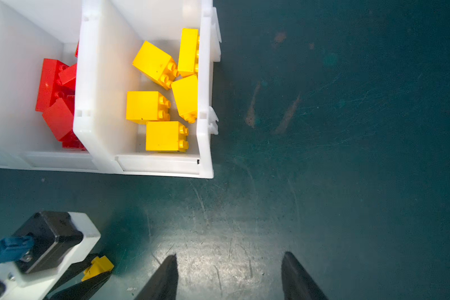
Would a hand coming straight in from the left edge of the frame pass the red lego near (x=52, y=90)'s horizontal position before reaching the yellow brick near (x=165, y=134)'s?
Yes
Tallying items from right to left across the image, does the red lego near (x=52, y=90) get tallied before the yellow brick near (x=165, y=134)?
No
